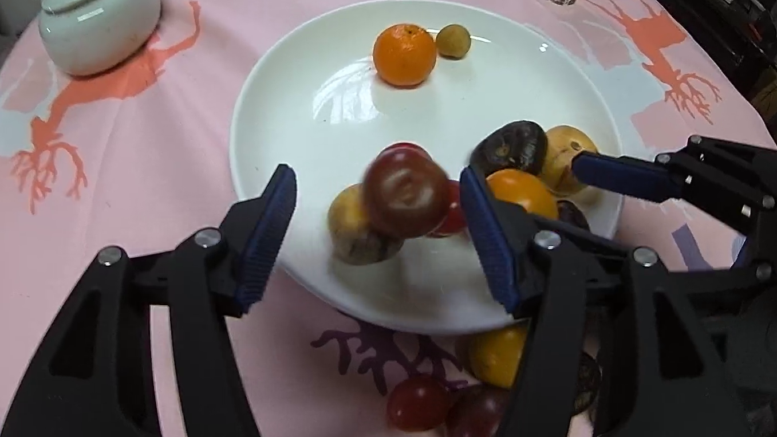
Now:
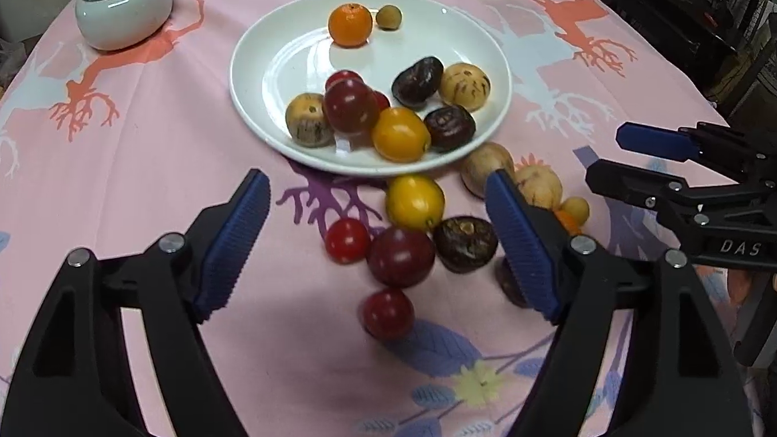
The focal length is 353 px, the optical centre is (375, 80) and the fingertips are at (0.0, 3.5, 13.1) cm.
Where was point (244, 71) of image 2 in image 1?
[251, 125]
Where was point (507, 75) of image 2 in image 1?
[617, 143]
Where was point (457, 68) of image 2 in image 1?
[562, 138]
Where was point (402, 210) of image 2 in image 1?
[496, 367]
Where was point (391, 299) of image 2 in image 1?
out of view
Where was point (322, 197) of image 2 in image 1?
[381, 347]
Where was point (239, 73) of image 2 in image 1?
[244, 128]
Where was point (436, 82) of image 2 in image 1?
[539, 162]
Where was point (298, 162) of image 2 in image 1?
[342, 310]
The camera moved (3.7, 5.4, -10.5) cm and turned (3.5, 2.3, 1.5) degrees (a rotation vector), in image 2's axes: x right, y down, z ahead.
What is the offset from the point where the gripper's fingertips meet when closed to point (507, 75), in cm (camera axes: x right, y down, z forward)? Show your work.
Match in image 1: (617, 143)
Lens distortion: too large to triangulate
Estimated depth ≈ 30.2 cm
Right of the camera ≈ 11.9 cm
Down from the camera ≈ -0.4 cm
From the fingertips = (right, down, depth) - fingertips = (11.9, -0.4, 30.2) - (0.0, 3.5, 13.1) = (11.9, -3.9, 17.1) cm
Would closing now pinch that exact spot? no
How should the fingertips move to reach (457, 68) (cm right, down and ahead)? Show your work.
Match in image 1: (562, 138)
Lens distortion: too large to triangulate
Estimated depth ≈ 29.6 cm
Right of the camera = (x - centre x) * depth / focal length = (457 - 375) * 29.6 / 353 = 6.9 cm
Down from the camera = (y - centre y) * depth / focal length = (68 - 80) * 29.6 / 353 = -1.0 cm
From the fingertips = (right, down, depth) - fingertips = (6.9, -1.0, 29.6) - (0.0, 3.5, 13.1) = (6.9, -4.5, 16.5) cm
Would closing now pinch that exact spot? no
